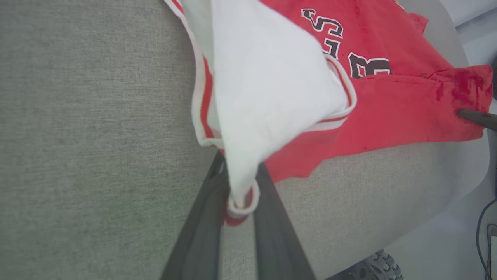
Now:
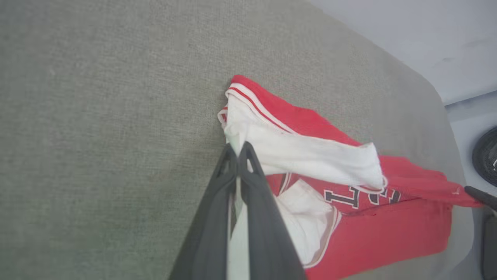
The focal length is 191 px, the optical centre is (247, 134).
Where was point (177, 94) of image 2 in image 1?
[82, 33]
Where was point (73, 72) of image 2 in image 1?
out of view
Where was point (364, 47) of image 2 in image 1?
out of view
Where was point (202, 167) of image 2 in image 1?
[131, 119]
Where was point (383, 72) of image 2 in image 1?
out of view
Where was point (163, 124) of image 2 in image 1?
[68, 73]
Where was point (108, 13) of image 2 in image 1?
out of view
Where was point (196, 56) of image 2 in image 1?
out of view
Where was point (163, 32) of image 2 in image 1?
out of view
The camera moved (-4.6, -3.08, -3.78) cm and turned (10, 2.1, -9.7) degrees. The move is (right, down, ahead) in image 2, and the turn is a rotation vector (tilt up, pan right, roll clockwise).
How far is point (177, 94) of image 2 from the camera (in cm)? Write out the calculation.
In image 1: (82, 33)
Lens distortion: too large to triangulate
Estimated depth: about 17.5 cm
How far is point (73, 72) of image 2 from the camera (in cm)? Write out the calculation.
In image 1: out of view, so can't triangulate
Estimated depth: about 14.5 cm
